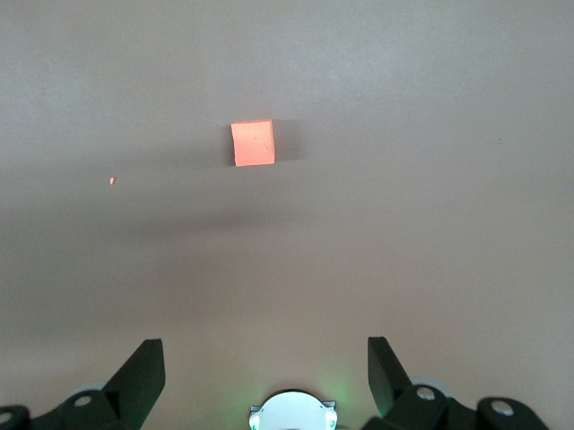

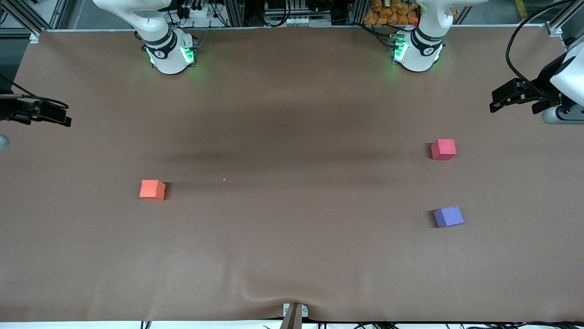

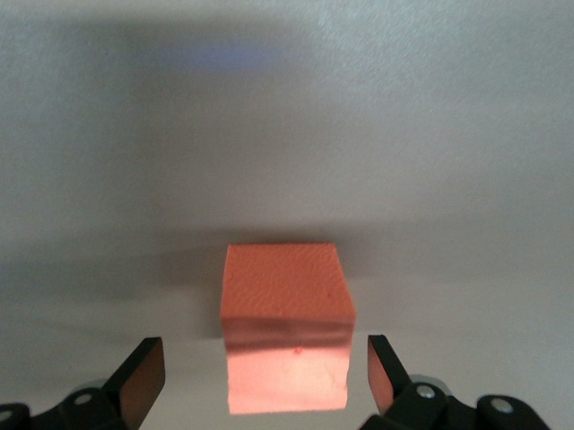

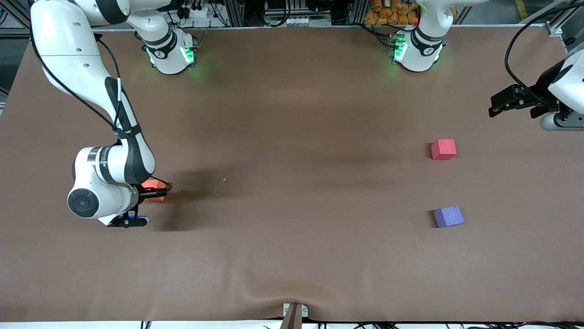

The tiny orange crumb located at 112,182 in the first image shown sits 59 centimeters from the camera.
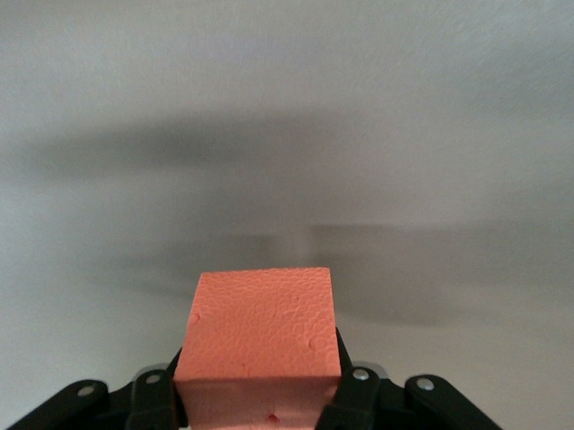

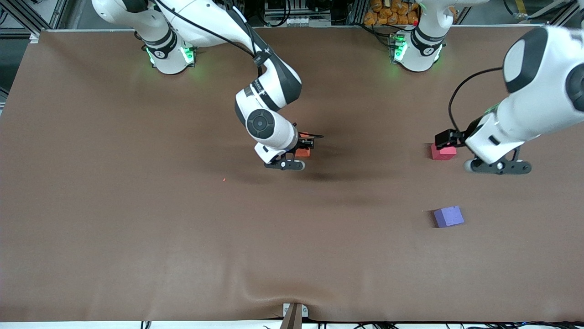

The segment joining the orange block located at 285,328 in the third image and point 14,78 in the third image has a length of 16 centimeters.
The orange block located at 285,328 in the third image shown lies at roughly 15 centimeters from the camera.
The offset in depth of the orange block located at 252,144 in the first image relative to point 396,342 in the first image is -18 centimeters.
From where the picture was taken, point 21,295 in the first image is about 66 centimeters away.
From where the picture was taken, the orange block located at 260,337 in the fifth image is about 12 centimeters away.
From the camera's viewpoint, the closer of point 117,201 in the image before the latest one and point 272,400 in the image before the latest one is point 272,400 in the image before the latest one.
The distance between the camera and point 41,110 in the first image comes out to 55 centimeters.
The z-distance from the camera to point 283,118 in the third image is 17 centimeters.
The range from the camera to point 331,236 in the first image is 62 centimeters.
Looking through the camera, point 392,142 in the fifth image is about 19 centimeters away.
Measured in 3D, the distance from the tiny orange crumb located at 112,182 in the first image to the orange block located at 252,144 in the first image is 27 centimeters.
